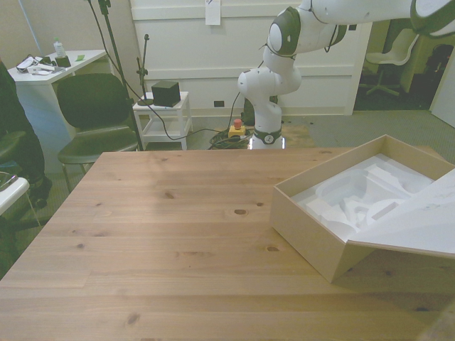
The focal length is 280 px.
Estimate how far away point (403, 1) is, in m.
0.556
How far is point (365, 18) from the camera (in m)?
0.591
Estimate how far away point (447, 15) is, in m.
0.397
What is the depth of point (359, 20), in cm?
59.6
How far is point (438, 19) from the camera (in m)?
0.407
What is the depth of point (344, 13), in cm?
59.0
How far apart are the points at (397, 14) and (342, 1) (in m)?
0.115
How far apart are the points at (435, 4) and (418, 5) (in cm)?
3.0
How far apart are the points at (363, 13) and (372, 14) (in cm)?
2.0
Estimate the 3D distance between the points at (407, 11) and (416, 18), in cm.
16.4
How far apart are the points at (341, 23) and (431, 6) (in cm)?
24.3
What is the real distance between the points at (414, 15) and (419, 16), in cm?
1.4
